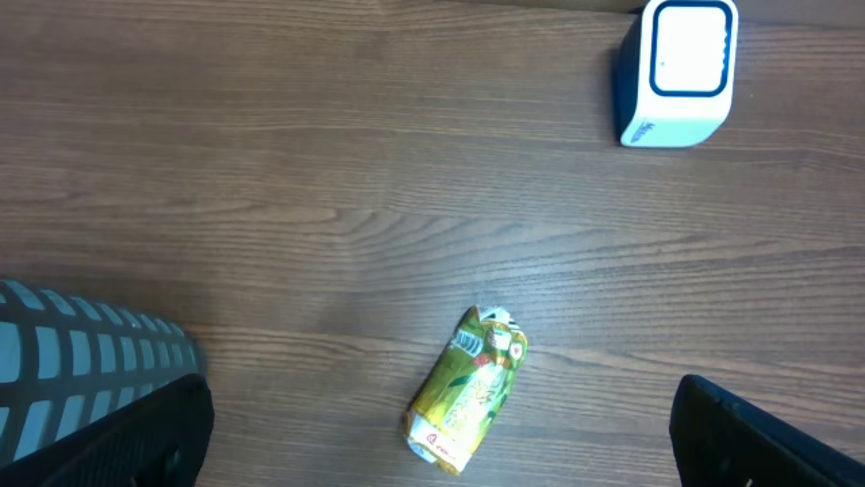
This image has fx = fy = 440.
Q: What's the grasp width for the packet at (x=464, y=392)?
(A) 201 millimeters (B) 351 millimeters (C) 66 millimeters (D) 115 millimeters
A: C
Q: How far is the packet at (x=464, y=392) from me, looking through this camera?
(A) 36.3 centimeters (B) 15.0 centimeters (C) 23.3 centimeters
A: A
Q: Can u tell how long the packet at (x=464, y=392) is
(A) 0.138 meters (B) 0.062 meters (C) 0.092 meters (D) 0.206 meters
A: A
